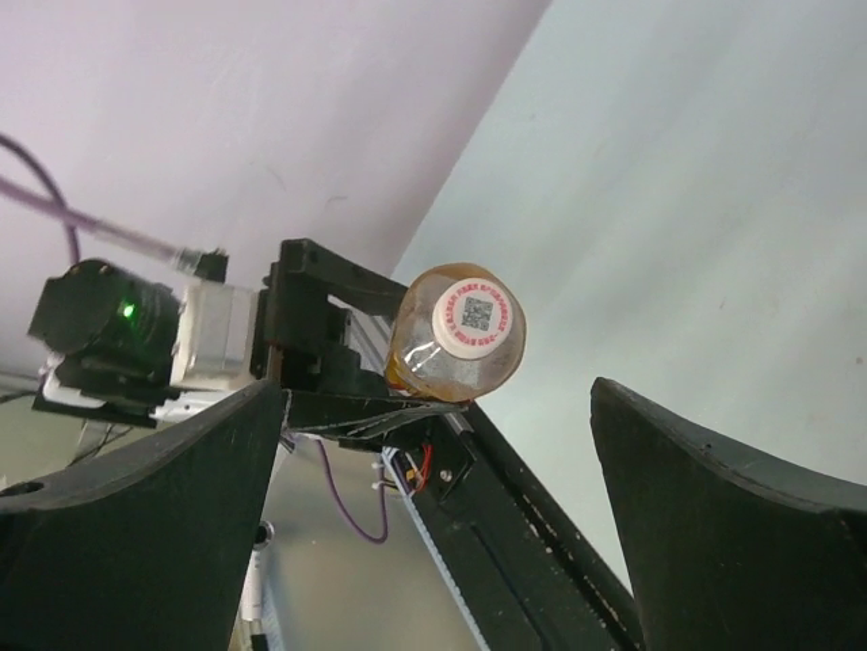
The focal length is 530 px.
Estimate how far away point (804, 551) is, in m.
0.061
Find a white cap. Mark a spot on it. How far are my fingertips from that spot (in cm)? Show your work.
Where the fingertips would meet: at (435, 389), depth ≈ 14.9 cm
White cap: at (474, 318), depth ≈ 22.6 cm
Forward = object depth − fingertip depth = 22.6 − 14.9 = 7.7 cm
Right of the fingertips ≈ 1.6 cm
Down from the fingertips ≈ -2.2 cm
Distance = √(forward² + right² + down²) = √(7.7² + 1.6² + (-2.2)²) = 8.2 cm
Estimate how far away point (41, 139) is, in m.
0.615
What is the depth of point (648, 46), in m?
0.579
